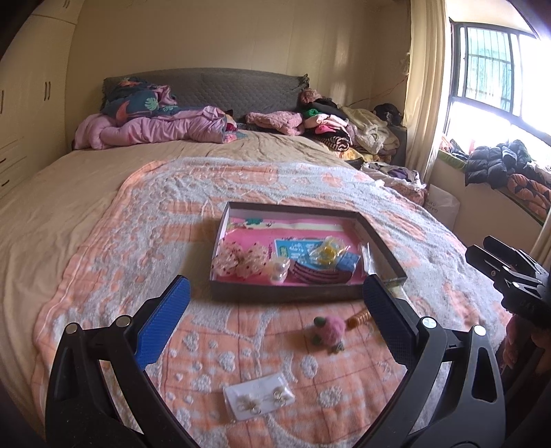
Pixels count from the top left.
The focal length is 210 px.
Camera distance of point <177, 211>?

17.4 inches, roughly.

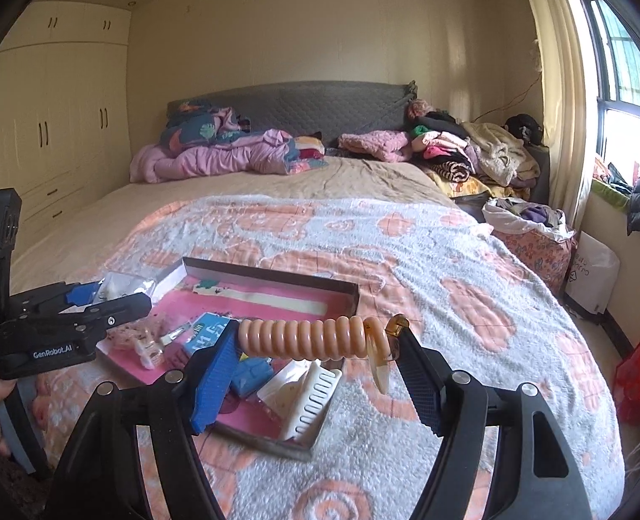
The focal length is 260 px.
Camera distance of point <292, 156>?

47.6 inches, roughly.

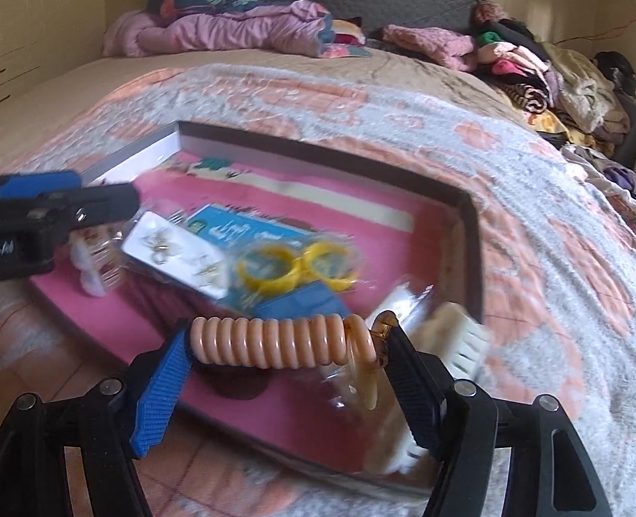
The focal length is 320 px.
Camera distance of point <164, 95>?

18.9 inches, roughly.

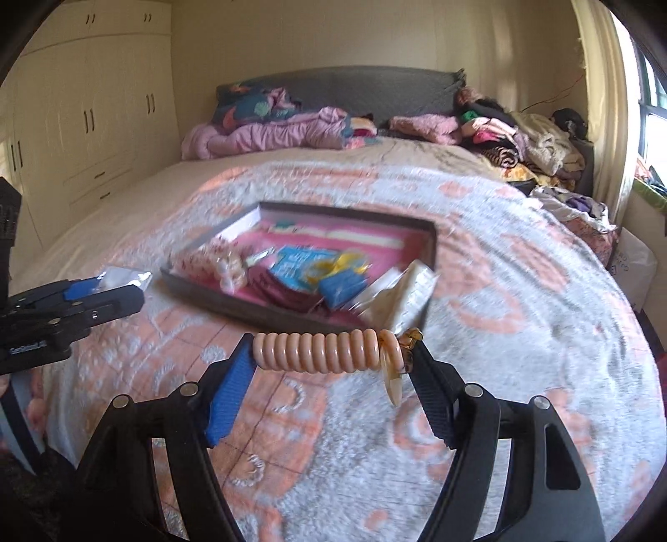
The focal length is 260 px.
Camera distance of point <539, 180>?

42.5 inches, roughly.

